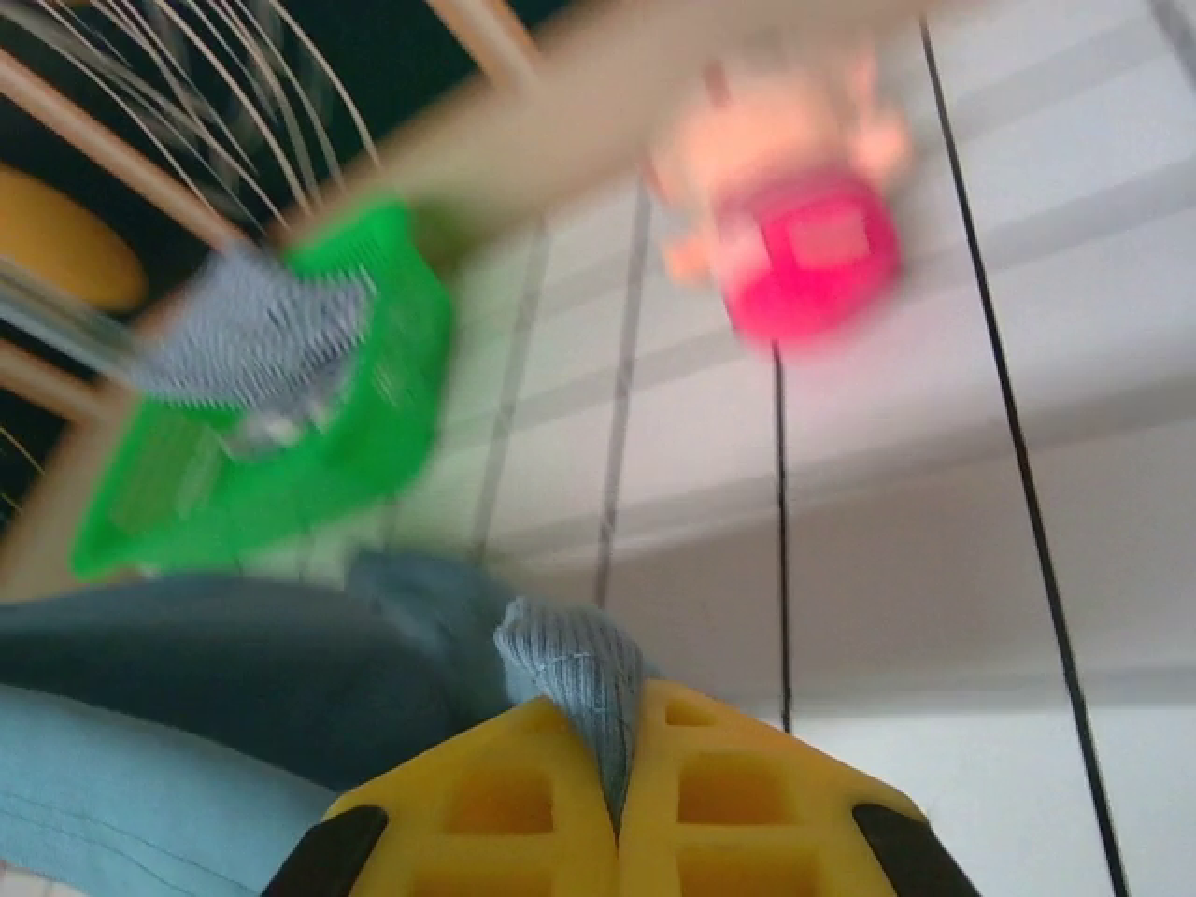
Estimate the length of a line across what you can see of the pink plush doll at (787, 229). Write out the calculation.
Actual span ~ 14.2 cm
Edges: (768, 64), (800, 342)
Apparent span = sqrt((800 - 768)**2 + (342 - 64)**2) = 280 px
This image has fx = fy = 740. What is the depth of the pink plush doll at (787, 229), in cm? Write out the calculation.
Depth = focal length * actual span / apparent span = 740 * 14.2 / 280 = 37.5 cm
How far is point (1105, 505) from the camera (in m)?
0.260
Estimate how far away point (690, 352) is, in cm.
42.8
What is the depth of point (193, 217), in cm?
67.5
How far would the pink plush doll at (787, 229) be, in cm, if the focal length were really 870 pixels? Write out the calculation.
Depth = focal length * actual span / apparent span = 870 * 14.2 / 280 = 44.1 cm
